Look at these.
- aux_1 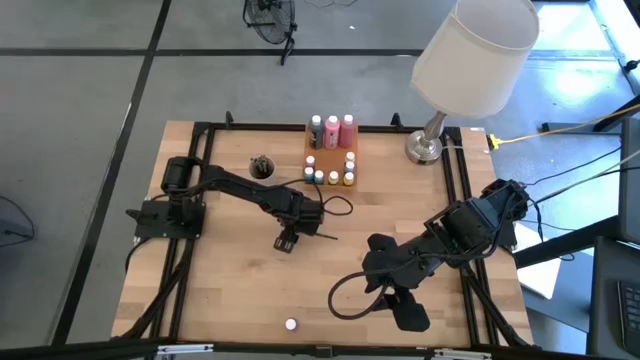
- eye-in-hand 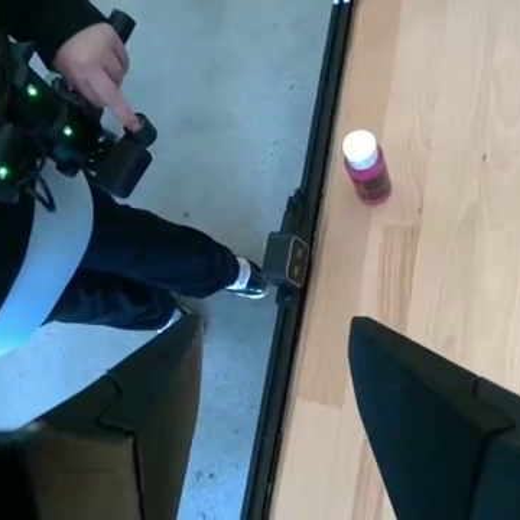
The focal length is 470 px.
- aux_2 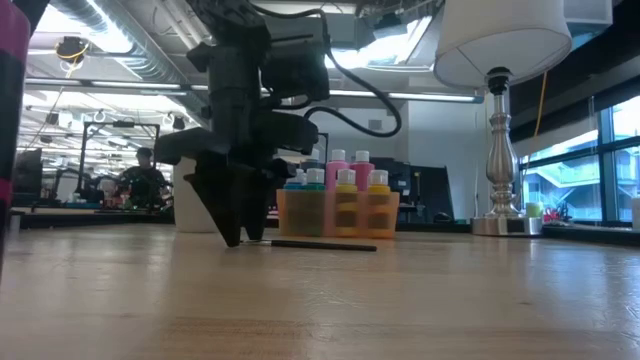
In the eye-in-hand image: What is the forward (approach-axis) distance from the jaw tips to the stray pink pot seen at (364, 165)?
29.8 centimeters
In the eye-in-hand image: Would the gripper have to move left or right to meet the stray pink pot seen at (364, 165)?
Right
